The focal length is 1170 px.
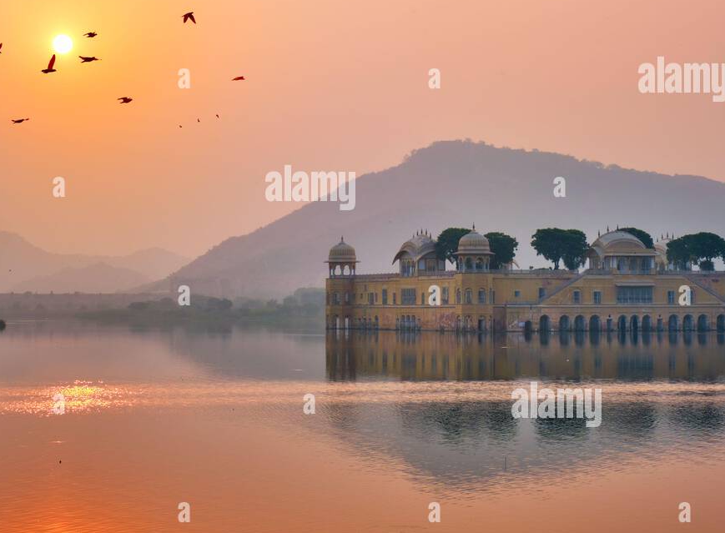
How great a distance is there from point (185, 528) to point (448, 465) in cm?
1155

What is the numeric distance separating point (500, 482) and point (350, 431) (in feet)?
40.2

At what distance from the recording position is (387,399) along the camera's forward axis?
194ft

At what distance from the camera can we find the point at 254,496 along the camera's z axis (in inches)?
1394

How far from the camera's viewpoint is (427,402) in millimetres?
57454

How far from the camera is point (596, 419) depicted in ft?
168

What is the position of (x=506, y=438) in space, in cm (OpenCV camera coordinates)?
(555, 662, 4573)

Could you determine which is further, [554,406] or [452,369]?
[452,369]

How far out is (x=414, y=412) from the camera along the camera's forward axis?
5357 cm

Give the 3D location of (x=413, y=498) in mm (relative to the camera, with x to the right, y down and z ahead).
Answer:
(1483, 6800, 34725)

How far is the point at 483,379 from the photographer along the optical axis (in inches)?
2710

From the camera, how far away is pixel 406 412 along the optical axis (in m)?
53.7

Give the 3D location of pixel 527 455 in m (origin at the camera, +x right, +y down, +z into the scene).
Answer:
(5.81, 6.66, 41.83)

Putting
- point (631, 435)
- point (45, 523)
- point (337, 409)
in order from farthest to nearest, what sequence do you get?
point (337, 409) → point (631, 435) → point (45, 523)

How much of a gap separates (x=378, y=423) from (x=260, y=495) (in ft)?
49.9

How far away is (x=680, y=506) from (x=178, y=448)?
1918 centimetres

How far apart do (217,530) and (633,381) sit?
41.2 m

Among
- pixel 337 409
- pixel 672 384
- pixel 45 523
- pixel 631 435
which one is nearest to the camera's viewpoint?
pixel 45 523

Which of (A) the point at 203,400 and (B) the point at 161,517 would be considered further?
(A) the point at 203,400

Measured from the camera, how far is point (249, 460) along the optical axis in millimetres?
41526

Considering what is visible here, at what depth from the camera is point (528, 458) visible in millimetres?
41297

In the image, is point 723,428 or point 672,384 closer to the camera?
point 723,428

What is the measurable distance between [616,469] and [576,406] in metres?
15.9
